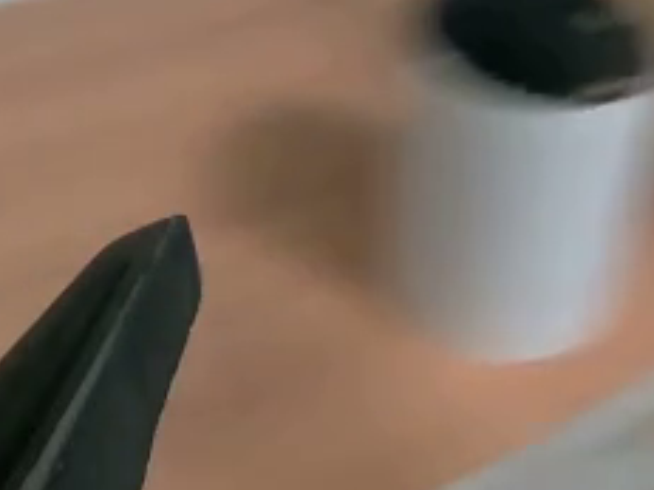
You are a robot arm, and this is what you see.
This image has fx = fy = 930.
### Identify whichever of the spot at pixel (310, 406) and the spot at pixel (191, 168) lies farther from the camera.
the spot at pixel (191, 168)

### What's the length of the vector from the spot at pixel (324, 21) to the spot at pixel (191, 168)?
about 8.9 inches

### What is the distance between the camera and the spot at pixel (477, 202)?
about 19.1 inches

